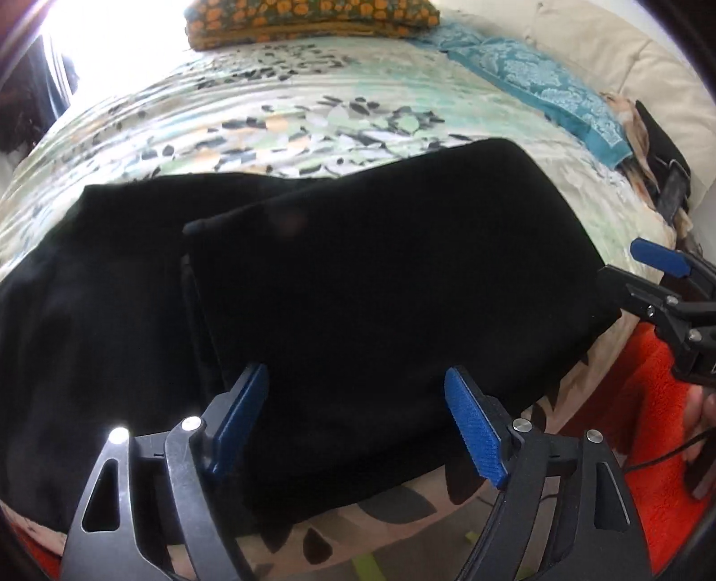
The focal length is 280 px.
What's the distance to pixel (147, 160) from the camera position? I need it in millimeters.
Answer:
212 millimeters.
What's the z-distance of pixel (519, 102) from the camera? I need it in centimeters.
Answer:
49.0 centimeters.
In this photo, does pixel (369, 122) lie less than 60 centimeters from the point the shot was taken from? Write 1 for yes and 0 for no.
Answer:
1
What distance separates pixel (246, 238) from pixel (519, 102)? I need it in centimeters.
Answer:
74.0 centimeters.
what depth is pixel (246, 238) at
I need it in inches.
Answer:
4.8 inches.
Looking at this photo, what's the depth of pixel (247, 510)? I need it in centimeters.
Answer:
8.1 centimeters.
